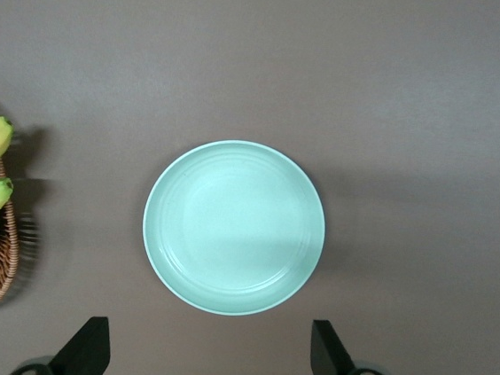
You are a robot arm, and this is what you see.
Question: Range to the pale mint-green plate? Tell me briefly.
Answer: The depth is 0.394 m.

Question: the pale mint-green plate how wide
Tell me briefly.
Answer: Somewhere near 0.199 m.

